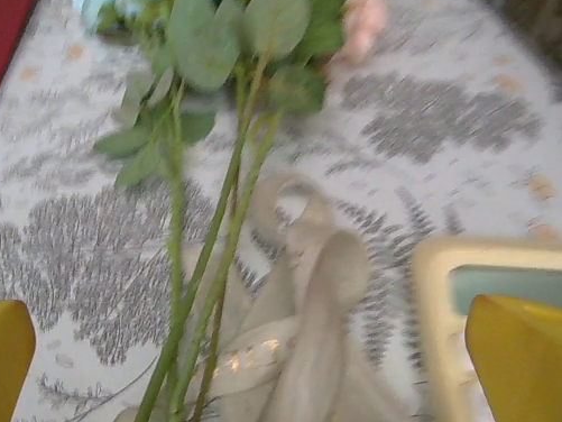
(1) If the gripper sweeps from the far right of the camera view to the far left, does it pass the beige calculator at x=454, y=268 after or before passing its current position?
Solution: Before
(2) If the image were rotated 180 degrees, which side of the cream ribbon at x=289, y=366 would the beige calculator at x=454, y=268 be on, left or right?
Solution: Left
